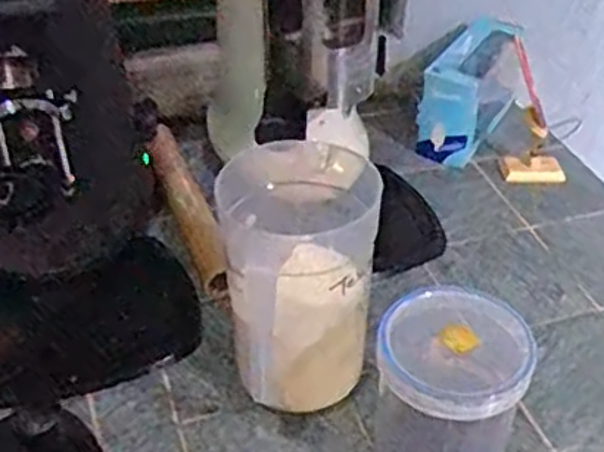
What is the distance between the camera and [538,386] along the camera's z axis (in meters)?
0.782

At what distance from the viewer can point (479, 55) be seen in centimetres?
114.8

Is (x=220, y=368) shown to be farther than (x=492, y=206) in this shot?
No

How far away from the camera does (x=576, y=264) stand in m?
0.953

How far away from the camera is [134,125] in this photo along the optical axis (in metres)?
0.931

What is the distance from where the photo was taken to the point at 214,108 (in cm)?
111.8

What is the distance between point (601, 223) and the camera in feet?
3.297

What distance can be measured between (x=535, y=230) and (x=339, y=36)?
0.353 metres

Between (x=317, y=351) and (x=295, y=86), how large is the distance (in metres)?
0.329

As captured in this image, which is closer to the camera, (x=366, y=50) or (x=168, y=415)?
(x=168, y=415)

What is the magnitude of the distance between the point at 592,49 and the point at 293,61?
0.739 metres

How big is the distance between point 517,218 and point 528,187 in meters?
0.061

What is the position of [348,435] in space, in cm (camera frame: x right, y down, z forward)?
(4.3, 18.8, 74.0)

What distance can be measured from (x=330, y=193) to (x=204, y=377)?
212mm

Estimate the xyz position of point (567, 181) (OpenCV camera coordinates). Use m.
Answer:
(0.359, -0.060, 1.077)

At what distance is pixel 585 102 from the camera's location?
1.442 meters

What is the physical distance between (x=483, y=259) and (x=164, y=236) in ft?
1.224

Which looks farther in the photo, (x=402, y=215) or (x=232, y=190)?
(x=402, y=215)

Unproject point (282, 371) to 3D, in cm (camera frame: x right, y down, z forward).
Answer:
(-1.5, 11.8, 67.5)

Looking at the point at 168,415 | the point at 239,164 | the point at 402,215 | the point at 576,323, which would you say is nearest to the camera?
the point at 239,164

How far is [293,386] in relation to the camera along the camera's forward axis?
69.6cm

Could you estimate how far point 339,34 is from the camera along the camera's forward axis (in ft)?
2.833

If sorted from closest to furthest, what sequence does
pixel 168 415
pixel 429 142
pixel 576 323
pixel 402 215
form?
pixel 168 415, pixel 576 323, pixel 402 215, pixel 429 142
